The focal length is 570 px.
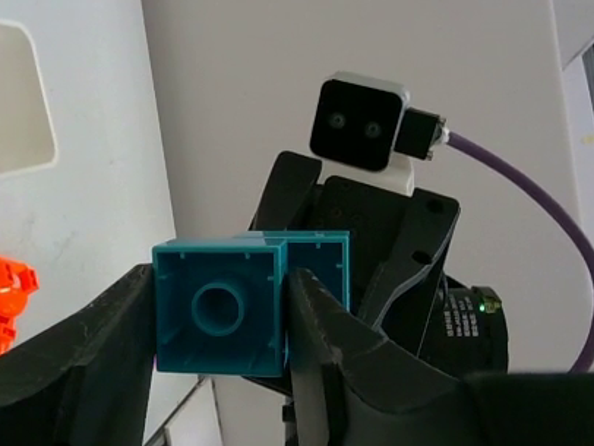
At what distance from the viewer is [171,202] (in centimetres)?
83.7

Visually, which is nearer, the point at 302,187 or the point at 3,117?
the point at 302,187

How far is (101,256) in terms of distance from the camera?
56.2cm

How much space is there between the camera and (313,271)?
6.30 inches

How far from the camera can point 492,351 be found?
1.007 ft

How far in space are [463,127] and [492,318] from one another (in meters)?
0.52

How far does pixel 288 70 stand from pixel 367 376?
76.5 centimetres

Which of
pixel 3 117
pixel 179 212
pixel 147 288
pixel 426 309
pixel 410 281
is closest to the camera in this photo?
pixel 147 288

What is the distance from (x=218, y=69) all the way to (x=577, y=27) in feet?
3.29

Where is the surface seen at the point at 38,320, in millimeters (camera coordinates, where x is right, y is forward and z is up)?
(-206, 441, -78)

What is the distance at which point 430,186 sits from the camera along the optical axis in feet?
2.59

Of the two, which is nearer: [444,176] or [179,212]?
[444,176]

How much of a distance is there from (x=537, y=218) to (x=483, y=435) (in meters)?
0.80

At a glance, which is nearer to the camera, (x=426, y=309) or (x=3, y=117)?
(x=426, y=309)

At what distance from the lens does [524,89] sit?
30.24 inches

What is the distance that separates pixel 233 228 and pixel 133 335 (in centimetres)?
72.4

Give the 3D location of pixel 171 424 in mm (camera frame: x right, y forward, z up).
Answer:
(-150, 676, -242)

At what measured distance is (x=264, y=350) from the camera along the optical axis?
5.43 inches

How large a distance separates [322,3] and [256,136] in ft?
0.67

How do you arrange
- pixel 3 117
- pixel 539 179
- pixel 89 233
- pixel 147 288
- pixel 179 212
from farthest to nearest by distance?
pixel 179 212
pixel 539 179
pixel 89 233
pixel 3 117
pixel 147 288

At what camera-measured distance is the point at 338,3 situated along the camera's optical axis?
792 millimetres

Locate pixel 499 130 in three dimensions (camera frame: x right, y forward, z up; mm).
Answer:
(267, 775, 122)

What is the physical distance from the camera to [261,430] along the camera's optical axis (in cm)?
85.0
